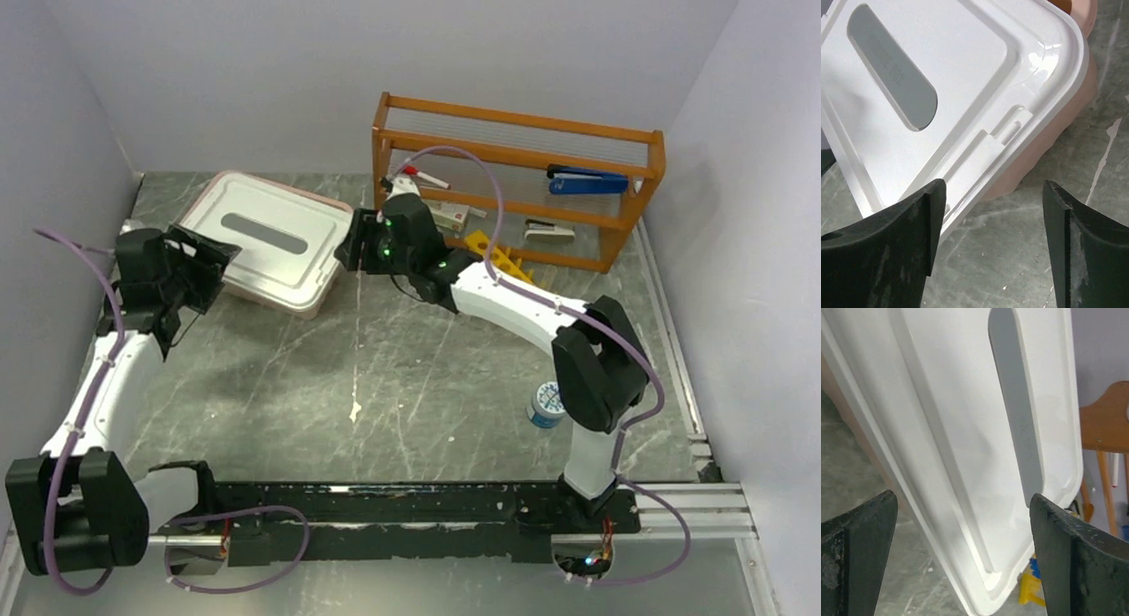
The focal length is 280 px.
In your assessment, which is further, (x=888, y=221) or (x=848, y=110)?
(x=848, y=110)

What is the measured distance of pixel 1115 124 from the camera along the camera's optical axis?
0.27 metres

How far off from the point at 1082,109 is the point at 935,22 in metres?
0.18

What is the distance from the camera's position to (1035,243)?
1.008ft

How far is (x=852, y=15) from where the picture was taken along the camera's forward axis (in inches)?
11.57

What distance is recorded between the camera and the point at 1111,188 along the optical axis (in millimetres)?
267

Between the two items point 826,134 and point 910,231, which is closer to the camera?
point 910,231

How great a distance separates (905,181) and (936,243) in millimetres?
84

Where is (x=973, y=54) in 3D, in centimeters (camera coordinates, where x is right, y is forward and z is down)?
(-0.1, 19.2, -6.8)

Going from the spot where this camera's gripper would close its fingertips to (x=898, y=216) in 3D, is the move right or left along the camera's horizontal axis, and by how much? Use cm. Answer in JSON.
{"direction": "left", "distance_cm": 3.5}

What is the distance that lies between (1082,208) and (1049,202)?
23 millimetres

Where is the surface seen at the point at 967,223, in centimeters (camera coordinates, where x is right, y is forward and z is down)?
(-0.9, 36.6, 9.1)

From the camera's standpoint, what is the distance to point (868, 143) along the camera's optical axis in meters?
0.25

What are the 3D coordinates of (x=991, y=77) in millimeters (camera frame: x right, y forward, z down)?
(11, 179, -49)

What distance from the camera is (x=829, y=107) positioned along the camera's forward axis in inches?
11.35

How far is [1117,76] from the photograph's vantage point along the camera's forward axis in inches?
10.95

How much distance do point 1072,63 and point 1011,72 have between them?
1.57 inches

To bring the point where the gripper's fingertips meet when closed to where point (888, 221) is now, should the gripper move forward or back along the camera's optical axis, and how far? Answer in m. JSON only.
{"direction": "back", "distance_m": 0.056}

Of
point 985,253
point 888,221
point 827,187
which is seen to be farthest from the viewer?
point 827,187

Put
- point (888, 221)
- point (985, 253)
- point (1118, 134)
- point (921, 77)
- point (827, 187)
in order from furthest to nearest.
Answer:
point (827, 187) → point (985, 253) → point (1118, 134) → point (921, 77) → point (888, 221)

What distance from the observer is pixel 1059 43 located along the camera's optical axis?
0.511ft

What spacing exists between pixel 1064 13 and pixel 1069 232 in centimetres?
13.2

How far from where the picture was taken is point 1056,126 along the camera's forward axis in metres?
0.26

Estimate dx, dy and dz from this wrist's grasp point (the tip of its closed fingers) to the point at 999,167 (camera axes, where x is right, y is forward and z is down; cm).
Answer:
(0.5, 2.3, -0.9)

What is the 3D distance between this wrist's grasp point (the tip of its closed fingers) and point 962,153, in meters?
0.05

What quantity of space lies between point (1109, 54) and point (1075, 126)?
0.09 metres
